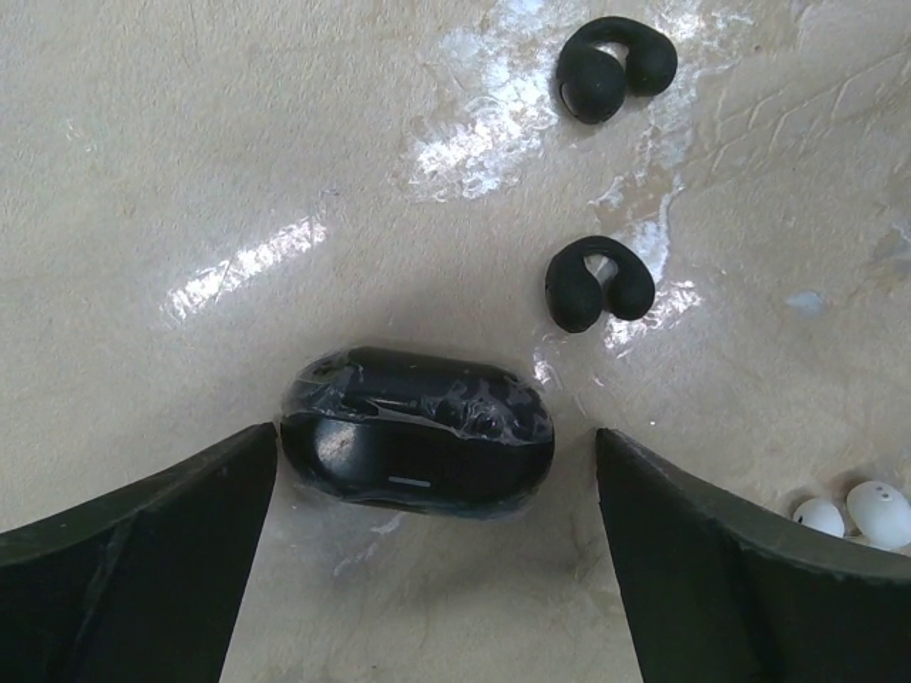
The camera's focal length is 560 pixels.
claw tip to the black charging case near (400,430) distance	2 centimeters.
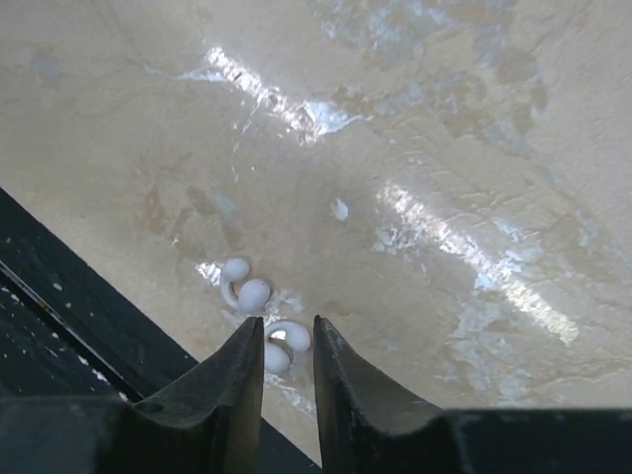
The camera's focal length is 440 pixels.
claw tip to the white earbud near (254,292) distance	7 centimeters.
